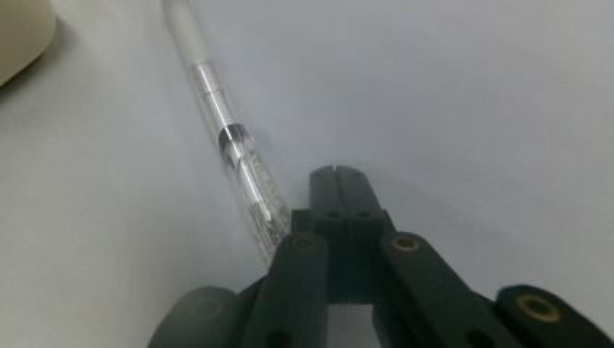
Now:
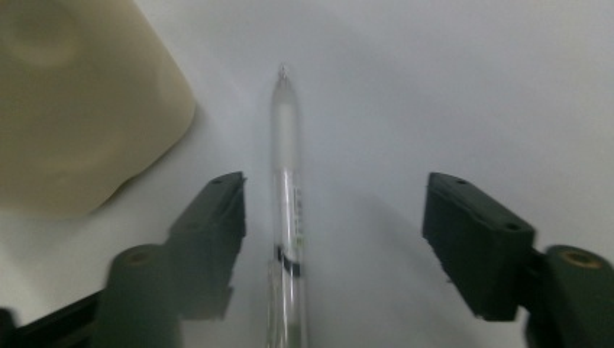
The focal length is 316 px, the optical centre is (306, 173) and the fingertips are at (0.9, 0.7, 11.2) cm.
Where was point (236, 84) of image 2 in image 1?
[114, 2]
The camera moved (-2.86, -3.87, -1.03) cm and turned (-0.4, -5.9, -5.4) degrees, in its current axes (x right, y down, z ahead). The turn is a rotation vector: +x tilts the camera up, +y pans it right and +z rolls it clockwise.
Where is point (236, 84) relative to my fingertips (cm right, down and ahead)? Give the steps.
In image 1: (114, 2)
Lens distortion: small
Without the rotation = (114, 2) rotated by (0.4, 5.9, 5.4) degrees = (171, -7)
Disparity in y = -7 - 84 = -91 px
Pixels from centre = -7 - 173 = -180 px
Depth = (focal length × move down - pixels from centre × move ahead) / disparity = (316 × (-3.87) - (-180) × (-1.03)) / (-91) = (-1222.92 - 185.4) / (-91) = -1408.32 / (-91) = 15.5 cm
Right of the camera = (x - centre x) × depth / focal length = (236 - 306) × 15.5 / 316 = -3.4 cm
Down from the camera = (y - centre y) × depth / focal length = (84 - 173) × 15.5 / 316 = -4.4 cm
Offset = (right, down, depth) - fingertips = (-3.4, -4.4, 15.5) - (0.9, 0.7, 11.2) = (-4.3, -5.1, 4.3) cm
Between the fingers? no
